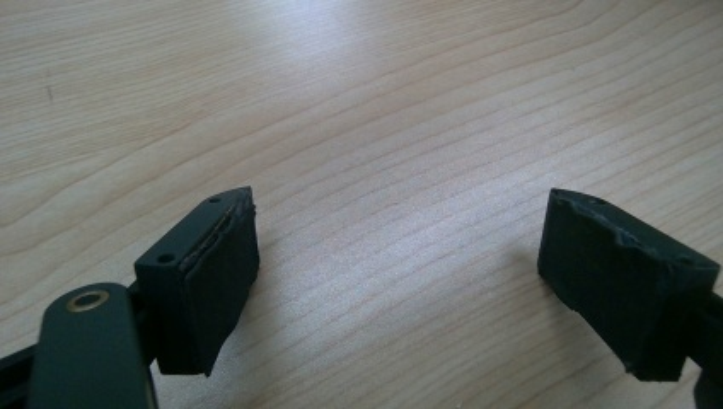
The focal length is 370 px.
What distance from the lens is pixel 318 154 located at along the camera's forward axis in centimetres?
11.8

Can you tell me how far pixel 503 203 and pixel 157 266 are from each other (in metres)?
0.09

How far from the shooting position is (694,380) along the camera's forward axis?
0.08 m

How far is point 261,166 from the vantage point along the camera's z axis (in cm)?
11.6

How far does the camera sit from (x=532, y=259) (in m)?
0.10

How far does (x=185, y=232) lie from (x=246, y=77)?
83 mm

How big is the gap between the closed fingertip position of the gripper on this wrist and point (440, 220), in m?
0.01

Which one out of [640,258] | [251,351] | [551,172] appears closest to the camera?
[640,258]

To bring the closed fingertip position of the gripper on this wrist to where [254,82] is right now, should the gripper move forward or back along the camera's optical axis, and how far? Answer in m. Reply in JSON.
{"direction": "forward", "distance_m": 0.018}

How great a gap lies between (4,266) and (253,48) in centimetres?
10.3

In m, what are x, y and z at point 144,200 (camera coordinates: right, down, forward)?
(-0.065, -0.001, 0.111)

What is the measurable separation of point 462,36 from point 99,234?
0.14m

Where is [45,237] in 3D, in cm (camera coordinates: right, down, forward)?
(-9.1, 0.9, 10.5)

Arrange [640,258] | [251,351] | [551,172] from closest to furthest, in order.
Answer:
[640,258] < [251,351] < [551,172]

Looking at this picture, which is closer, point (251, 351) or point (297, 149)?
point (251, 351)

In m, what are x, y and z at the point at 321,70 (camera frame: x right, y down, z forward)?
(-0.015, -0.049, 0.134)

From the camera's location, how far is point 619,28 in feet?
0.47

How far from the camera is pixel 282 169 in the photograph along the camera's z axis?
11.5 centimetres

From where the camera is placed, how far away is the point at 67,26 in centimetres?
14.5

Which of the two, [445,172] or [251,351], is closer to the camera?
[251,351]

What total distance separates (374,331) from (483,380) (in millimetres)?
28

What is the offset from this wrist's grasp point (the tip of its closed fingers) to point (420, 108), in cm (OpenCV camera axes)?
(1.0, -4.0, 1.2)

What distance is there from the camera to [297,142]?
12.0 centimetres

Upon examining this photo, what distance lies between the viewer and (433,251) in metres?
0.10

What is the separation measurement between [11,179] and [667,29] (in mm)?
238

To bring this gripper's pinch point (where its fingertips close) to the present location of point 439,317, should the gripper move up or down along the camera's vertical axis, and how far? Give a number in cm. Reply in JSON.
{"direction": "down", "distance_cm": 2.2}

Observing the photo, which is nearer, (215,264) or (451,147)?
(215,264)
